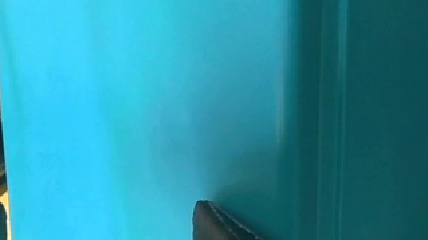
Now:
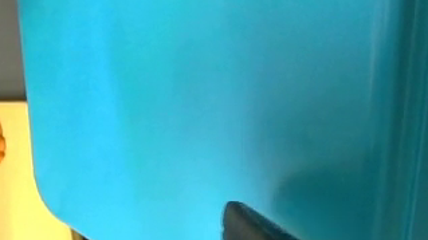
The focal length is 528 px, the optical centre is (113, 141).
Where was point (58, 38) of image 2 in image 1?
[35, 142]
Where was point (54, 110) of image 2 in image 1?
[32, 208]
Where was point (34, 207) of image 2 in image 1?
out of view
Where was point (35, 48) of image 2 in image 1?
[17, 148]
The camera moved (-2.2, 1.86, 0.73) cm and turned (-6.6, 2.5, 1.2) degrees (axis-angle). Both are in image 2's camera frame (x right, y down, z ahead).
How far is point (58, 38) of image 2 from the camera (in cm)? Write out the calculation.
Same point in image 1: (35, 142)
Lens distortion: small
With the camera's turn undone = (35, 142) rotated by (6.6, -2.5, -1.2) degrees = (10, 83)
Disparity in x = 10 - 58 = -48 px
Pixels from centre = 10 - 113 = -103 px
Depth = (focal length * move right - pixels from centre * move ahead) / disparity = (528 * (-2.2) - (-103) * 0.73) / (-48) = (-1161.6 - (-75.19)) / (-48) = -1086.41 / (-48) = 22.6 cm
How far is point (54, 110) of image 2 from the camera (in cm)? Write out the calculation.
Same point in image 1: (32, 208)
Lens distortion: small
With the camera's turn undone = (32, 208) rotated by (6.6, -2.5, -1.2) degrees = (10, 149)
Disparity in x = 10 - 54 = -44 px
Pixels from centre = 10 - 113 = -103 px
Depth = (focal length * move right - pixels from centre * move ahead) / disparity = (528 * (-2.2) - (-103) * 0.73) / (-44) = (-1161.6 - (-75.19)) / (-44) = -1086.41 / (-44) = 24.7 cm
